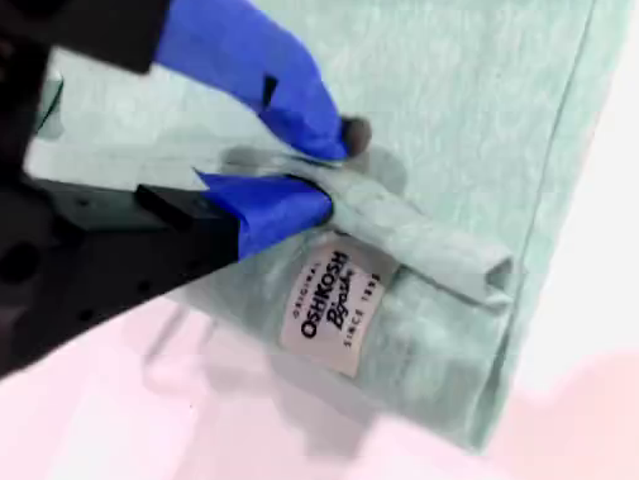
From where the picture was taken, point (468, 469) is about 13 cm away.
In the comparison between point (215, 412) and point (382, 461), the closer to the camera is point (382, 461).
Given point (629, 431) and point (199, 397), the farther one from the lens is point (199, 397).
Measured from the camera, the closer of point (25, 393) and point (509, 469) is point (509, 469).
